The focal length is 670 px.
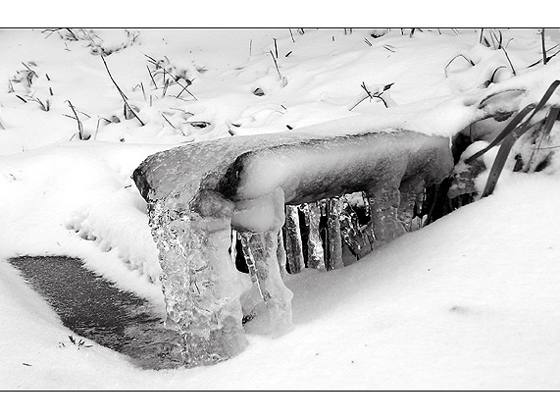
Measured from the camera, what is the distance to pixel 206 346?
1.64 meters

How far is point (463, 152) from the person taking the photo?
6.89 ft

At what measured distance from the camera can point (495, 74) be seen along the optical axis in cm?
262

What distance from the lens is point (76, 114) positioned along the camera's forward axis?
15.5 ft

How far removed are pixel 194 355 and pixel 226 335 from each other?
0.41ft

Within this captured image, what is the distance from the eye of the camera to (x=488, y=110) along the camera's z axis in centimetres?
204

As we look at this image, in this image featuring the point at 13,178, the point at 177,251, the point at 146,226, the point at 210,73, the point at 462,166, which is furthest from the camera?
the point at 210,73

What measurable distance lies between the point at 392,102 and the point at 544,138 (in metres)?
1.32

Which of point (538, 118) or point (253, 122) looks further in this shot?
point (253, 122)

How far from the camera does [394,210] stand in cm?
201

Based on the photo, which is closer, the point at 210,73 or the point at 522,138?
the point at 522,138

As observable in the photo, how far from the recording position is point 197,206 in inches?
60.8

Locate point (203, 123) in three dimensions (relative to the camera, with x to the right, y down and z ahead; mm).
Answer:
(-475, -539, 4127)

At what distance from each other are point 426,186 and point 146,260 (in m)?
1.16

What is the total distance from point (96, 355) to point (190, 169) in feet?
1.88

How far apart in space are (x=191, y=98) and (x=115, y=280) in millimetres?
2316

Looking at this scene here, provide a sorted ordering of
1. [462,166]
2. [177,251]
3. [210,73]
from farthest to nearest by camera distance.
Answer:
[210,73]
[462,166]
[177,251]

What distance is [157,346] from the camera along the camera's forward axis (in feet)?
6.37

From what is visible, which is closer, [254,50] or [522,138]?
[522,138]

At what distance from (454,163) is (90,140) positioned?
2639 mm

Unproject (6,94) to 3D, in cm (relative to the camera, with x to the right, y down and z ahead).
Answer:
(-213, -90, 511)

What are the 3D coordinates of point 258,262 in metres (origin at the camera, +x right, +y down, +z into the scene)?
(-0.05, 0.13, 1.62)

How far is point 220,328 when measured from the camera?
63.4 inches
